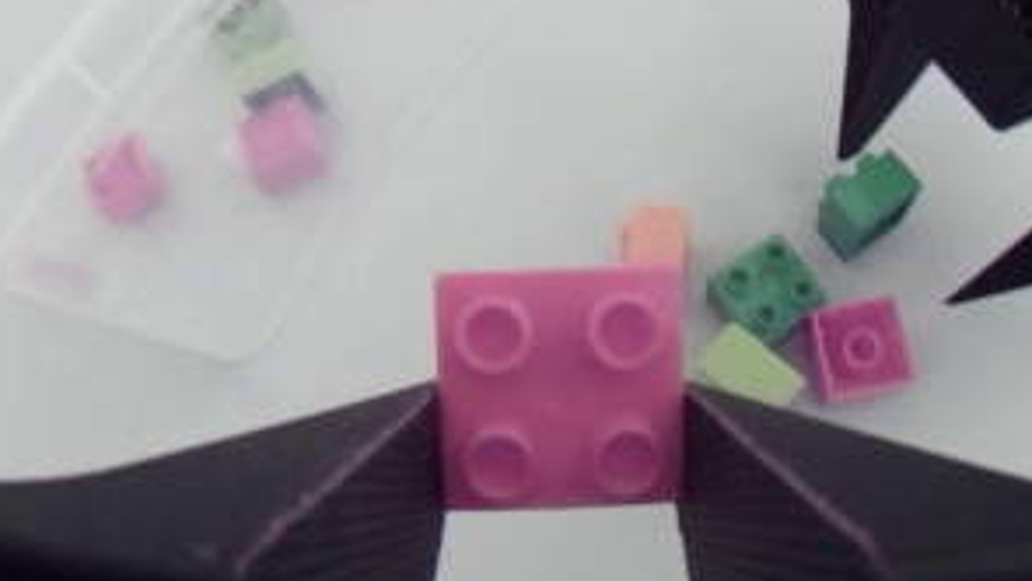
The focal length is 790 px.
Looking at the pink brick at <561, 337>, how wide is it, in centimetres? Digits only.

3.1

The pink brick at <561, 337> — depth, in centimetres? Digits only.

9.9

